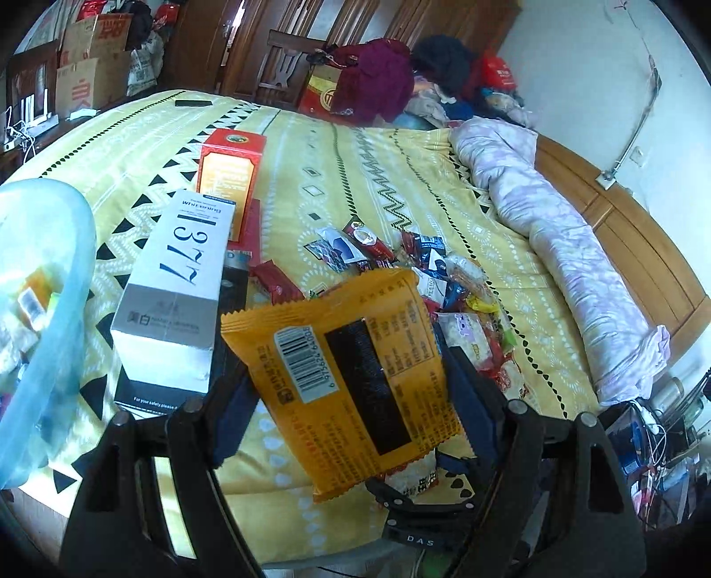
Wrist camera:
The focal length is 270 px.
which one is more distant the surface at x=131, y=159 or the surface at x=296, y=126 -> the surface at x=296, y=126
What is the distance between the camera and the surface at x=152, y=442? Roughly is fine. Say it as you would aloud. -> six centimetres
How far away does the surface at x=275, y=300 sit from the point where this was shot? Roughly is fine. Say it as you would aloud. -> thirty-one centimetres
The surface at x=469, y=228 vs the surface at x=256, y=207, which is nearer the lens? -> the surface at x=256, y=207
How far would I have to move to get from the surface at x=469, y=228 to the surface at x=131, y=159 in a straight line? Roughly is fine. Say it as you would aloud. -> ninety-one centimetres
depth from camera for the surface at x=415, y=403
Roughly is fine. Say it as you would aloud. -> ten centimetres
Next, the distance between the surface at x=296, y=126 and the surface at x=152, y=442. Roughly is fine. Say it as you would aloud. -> one hundred five centimetres
